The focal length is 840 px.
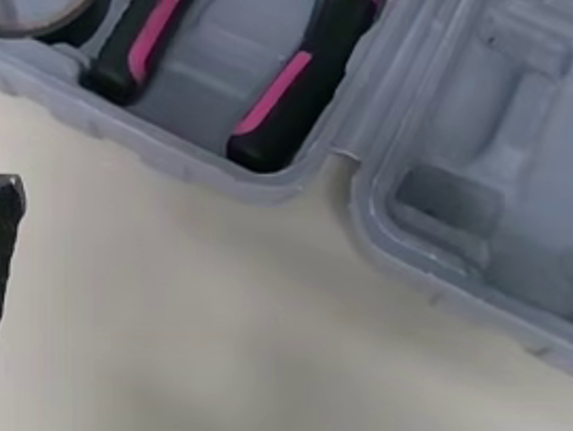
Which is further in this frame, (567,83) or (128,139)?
(567,83)

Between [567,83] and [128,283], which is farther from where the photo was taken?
[567,83]

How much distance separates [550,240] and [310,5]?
0.085 meters

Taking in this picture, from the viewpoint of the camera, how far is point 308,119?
0.198m

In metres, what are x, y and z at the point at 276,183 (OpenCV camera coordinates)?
(-0.002, -0.007, 0.186)

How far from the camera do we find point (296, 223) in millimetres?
201

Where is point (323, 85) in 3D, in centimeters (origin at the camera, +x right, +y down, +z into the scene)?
(0.9, -3.1, 20.0)

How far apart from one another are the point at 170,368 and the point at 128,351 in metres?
0.010

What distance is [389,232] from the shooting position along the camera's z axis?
18.1 cm

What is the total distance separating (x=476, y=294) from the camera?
0.179 metres

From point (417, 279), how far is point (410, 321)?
16mm

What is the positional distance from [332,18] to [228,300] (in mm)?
74

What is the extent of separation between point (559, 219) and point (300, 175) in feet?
0.216

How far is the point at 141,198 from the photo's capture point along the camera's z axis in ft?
0.655

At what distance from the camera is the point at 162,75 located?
20.7 cm

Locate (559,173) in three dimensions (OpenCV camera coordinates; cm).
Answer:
(6.7, -1.1, 21.1)

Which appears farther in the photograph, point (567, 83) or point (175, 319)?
point (567, 83)

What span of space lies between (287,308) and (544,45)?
100 millimetres

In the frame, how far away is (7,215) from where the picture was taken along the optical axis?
0.094m

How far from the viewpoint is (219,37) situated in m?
0.214

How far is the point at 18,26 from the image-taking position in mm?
202
